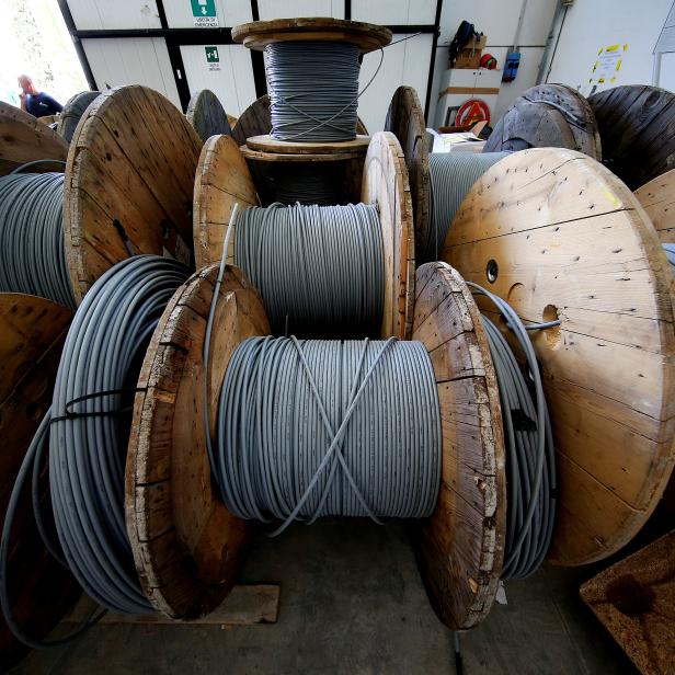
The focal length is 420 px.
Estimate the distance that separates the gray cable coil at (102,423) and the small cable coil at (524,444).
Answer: 928 millimeters
